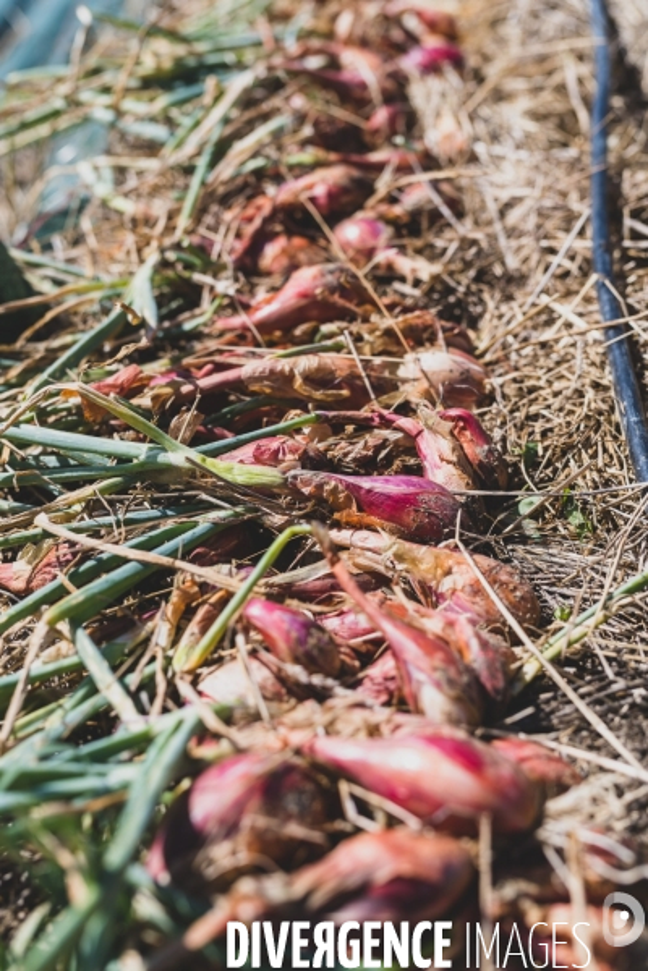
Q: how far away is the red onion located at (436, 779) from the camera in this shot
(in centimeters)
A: 49.9 cm
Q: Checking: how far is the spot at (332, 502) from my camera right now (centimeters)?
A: 66.4 cm
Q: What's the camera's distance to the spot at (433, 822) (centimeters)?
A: 50.1 cm
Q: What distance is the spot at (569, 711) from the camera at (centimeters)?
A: 58.8 cm
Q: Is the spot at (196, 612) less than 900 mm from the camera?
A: Yes
